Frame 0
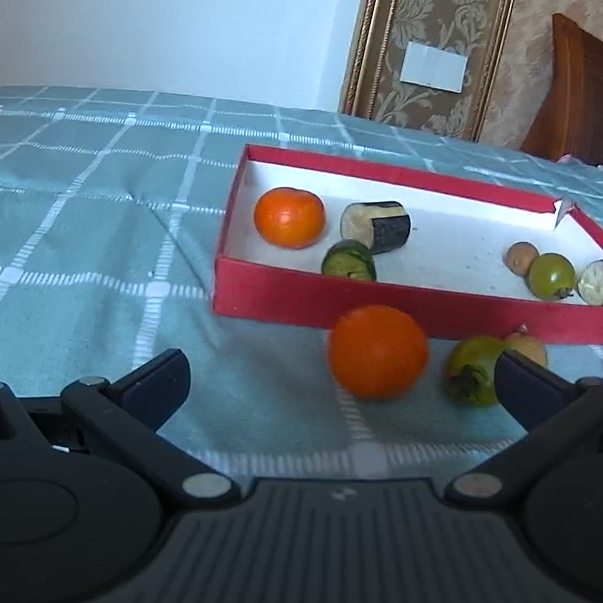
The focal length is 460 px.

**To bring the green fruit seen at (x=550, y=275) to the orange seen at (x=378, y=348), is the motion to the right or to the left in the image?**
left

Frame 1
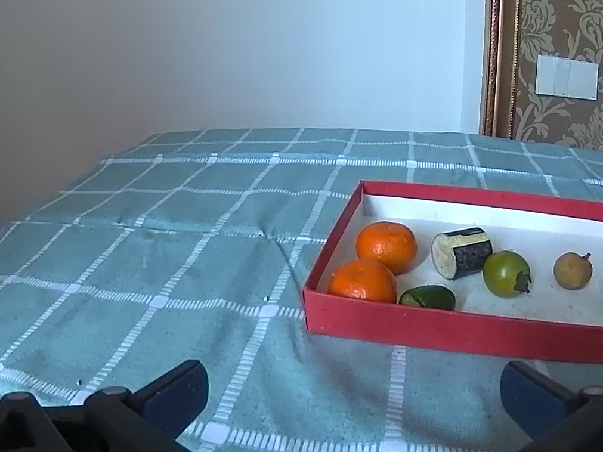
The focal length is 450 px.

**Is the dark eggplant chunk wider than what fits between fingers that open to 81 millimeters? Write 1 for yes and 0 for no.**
0

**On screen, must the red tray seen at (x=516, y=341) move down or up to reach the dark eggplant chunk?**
up

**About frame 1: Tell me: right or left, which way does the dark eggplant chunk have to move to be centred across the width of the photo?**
left

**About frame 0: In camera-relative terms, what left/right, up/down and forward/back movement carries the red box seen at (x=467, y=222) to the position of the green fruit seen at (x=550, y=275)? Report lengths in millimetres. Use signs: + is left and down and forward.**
[-32, 40, -105]

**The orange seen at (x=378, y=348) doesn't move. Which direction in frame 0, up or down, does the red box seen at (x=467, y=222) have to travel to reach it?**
down

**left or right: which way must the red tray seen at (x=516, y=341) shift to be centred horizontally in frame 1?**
left

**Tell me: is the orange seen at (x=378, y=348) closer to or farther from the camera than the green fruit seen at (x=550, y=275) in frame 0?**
closer

